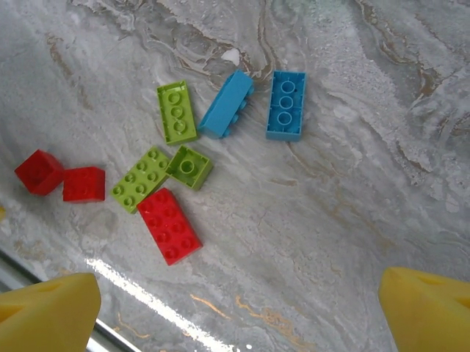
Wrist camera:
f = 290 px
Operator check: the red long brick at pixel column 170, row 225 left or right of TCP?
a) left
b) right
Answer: a
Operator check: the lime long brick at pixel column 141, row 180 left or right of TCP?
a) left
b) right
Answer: a
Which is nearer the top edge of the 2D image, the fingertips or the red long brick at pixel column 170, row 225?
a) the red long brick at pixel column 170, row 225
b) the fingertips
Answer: a
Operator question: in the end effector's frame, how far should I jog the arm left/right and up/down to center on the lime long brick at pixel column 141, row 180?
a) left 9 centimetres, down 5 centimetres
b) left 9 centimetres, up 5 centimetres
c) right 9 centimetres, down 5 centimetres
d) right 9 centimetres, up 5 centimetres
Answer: a
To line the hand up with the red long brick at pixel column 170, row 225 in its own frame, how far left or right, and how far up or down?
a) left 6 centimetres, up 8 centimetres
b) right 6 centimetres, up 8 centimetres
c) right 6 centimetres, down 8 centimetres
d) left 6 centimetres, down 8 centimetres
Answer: d
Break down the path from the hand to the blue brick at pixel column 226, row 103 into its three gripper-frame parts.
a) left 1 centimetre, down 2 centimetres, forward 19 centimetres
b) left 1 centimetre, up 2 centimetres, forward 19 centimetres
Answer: b
